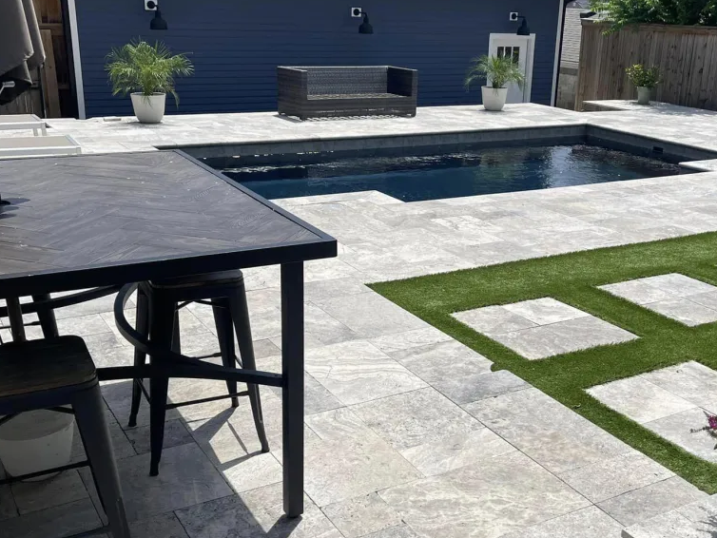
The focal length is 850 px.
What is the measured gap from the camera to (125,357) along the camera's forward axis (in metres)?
4.20

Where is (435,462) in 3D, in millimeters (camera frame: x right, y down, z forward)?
(293, 741, 3221)

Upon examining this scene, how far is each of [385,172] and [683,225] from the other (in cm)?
430

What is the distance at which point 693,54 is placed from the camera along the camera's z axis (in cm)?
1445

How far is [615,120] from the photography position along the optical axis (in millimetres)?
12753

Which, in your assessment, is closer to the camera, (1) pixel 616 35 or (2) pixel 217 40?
(2) pixel 217 40

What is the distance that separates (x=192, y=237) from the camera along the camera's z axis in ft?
8.53

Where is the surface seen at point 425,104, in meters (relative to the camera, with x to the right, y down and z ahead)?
(1.18, -2.86, 14.92)

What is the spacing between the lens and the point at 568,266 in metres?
5.72

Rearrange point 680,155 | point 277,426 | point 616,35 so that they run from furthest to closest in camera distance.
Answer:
1. point 616,35
2. point 680,155
3. point 277,426

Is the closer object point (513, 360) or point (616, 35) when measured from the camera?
point (513, 360)

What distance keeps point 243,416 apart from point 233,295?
62 centimetres

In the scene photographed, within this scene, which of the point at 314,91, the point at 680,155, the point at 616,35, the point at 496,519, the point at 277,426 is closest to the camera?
the point at 496,519

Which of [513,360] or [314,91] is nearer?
[513,360]

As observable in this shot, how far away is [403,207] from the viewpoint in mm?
7362

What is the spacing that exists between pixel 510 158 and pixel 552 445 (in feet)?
27.6

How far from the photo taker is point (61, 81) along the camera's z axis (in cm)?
1259

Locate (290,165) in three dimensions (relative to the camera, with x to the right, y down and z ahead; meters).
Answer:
(-0.81, -1.24, 10.43)

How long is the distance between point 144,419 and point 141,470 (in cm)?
45

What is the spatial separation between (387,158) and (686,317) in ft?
21.8

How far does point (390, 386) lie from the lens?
3.87 metres

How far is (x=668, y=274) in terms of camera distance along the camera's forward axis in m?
5.56

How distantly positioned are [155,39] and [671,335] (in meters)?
10.3
